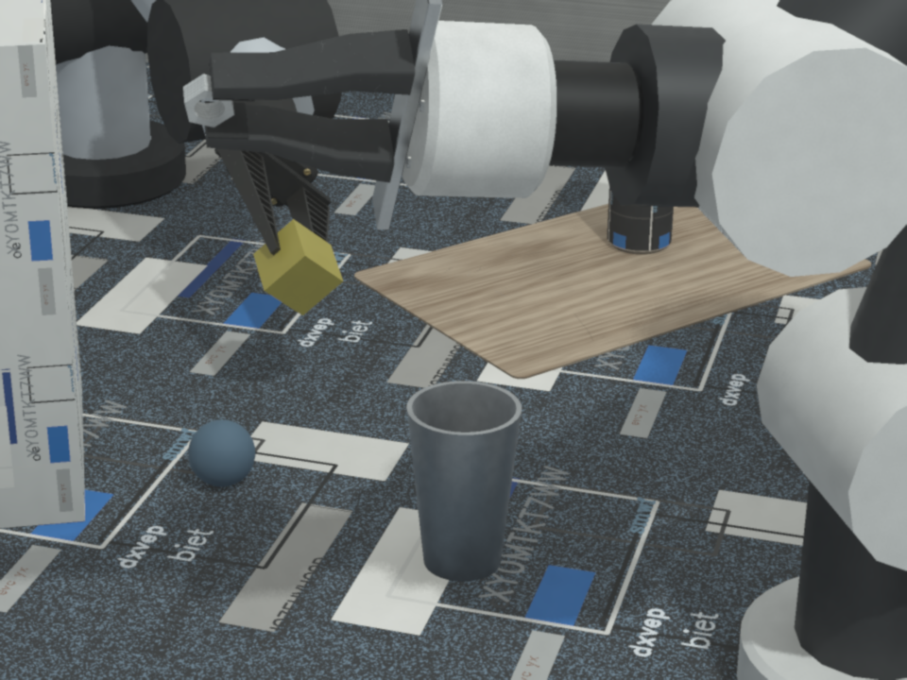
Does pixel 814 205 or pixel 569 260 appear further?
pixel 569 260

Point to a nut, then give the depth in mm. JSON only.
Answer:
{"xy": [207, 110], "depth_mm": 843}

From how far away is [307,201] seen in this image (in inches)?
54.80

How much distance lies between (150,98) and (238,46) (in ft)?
1.718

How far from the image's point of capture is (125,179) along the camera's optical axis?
1.674 meters

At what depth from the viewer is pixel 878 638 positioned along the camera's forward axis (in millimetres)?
1014

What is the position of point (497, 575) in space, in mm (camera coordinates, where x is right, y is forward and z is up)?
(26, 1174, -140)

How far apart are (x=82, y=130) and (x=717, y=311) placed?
0.568 meters

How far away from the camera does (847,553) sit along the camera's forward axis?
1001mm

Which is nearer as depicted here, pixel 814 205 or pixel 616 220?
pixel 814 205

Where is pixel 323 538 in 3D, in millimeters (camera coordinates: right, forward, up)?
(-80, 1209, -122)

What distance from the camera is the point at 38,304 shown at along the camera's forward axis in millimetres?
1156

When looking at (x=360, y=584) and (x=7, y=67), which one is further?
(x=360, y=584)

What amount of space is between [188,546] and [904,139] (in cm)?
54.1

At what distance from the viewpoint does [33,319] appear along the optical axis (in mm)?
1159

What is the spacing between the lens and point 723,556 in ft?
3.922

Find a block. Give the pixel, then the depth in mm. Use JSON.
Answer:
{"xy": [299, 268], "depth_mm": 1286}

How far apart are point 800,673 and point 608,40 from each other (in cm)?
103.6

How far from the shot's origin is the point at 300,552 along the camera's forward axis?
3.923 ft
